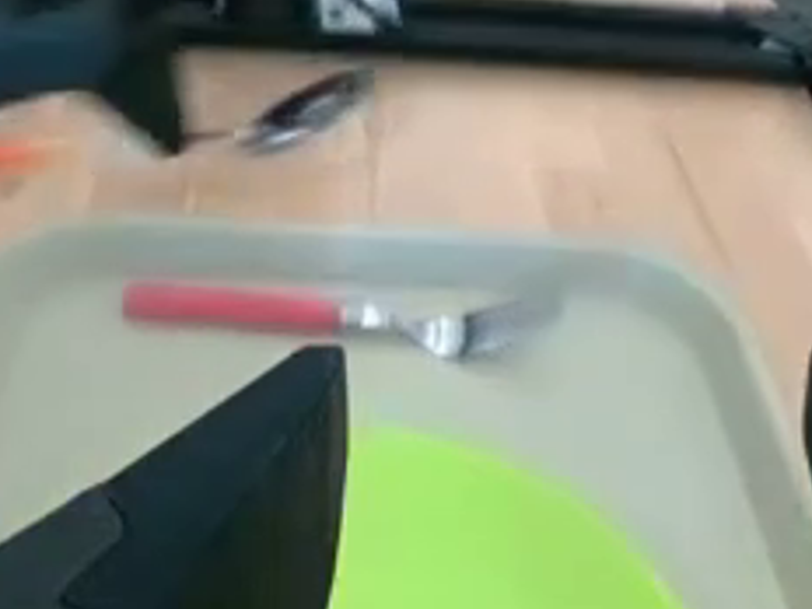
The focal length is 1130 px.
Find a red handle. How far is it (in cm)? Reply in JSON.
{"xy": [159, 299], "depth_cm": 49.5}
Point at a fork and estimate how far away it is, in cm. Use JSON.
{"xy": [463, 334], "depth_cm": 51.0}
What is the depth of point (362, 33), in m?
0.710
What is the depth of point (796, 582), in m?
0.419
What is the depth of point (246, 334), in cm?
49.7
